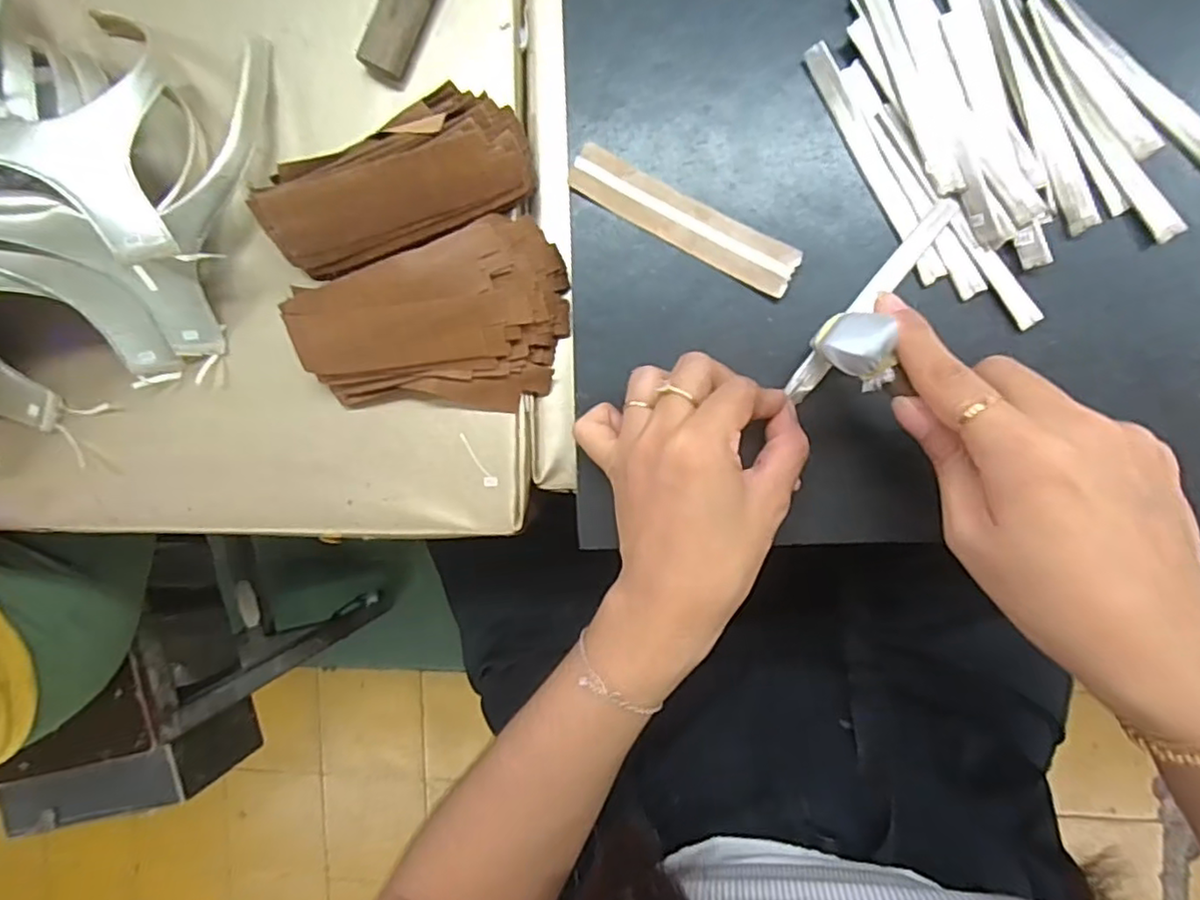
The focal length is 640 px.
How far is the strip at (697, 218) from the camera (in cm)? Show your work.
Edge pixels: (571, 164), (791, 277)
True span ≈ 12.3 cm
Span in pixels = √((791 - 571)² + (277 - 164)²) = 247 px
Distance from the camera = focal length × true span / span in pixels = 640 × 12.3 / 247 = 31.9 cm
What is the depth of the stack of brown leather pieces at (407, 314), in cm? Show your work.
Edge pixels: (280, 312), (569, 312)
True span ≈ 15.1 cm
Span in pixels = 569 - 280 = 289 px
Distance from the camera = focal length × true span / span in pixels = 640 × 15.1 / 289 = 33.4 cm
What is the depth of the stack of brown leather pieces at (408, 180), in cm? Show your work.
Edge pixels: (274, 245), (521, 123)
True span ≈ 14.1 cm
Span in pixels = √((521 - 274)² + (245 - 123)²) = 275 px
Distance from the camera = focal length × true span / span in pixels = 640 × 14.1 / 275 = 32.8 cm
